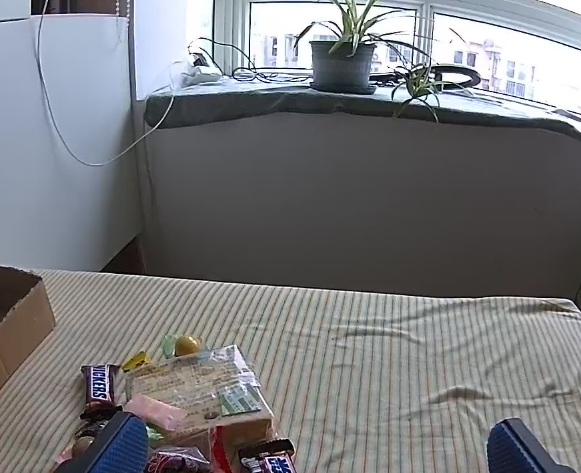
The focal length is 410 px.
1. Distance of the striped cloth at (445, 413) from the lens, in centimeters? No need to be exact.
I'd say 31 cm.
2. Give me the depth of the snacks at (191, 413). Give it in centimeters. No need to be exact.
Roughly 28 cm.
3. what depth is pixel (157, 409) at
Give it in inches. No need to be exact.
About 11 in from the camera.
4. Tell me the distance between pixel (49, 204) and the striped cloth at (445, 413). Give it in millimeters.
Looks like 675 mm.
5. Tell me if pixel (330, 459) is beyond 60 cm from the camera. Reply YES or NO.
NO
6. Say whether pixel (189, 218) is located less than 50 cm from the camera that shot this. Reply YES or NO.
NO
